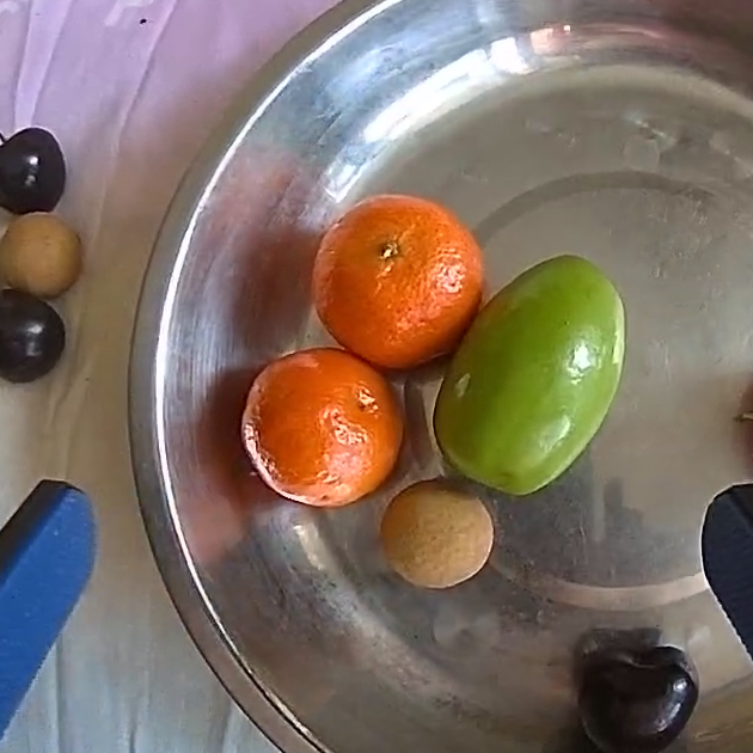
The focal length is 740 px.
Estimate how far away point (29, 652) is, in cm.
7.9
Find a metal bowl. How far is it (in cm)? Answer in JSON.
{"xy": [661, 105], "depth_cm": 19.8}
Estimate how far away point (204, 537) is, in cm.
15.9
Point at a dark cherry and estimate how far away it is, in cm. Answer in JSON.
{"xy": [634, 693], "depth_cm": 14.3}
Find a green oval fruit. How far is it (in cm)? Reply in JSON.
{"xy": [534, 369], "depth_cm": 15.4}
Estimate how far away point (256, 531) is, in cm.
17.3
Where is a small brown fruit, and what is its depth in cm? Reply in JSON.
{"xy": [36, 256], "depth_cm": 19.9}
